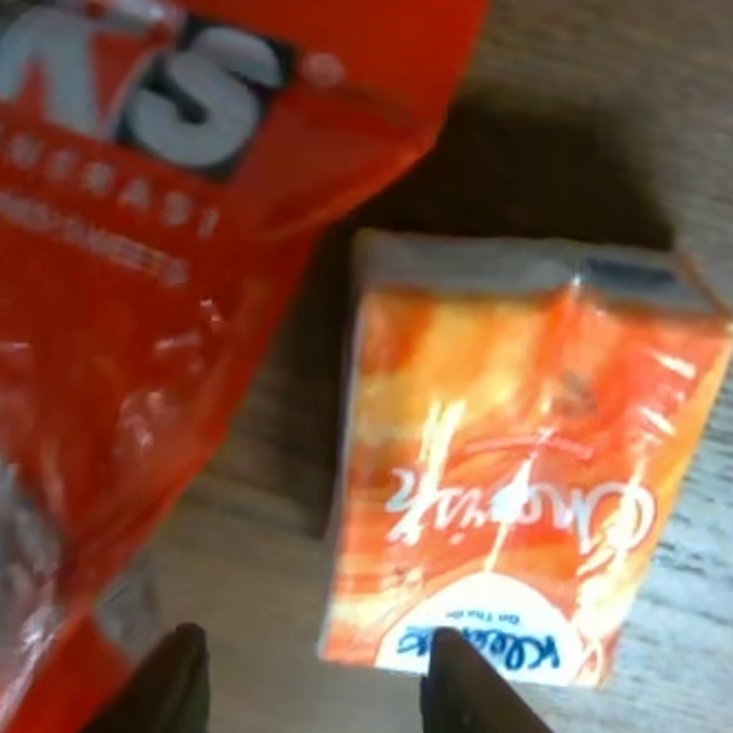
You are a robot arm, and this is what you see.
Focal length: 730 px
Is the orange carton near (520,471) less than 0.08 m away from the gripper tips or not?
Yes
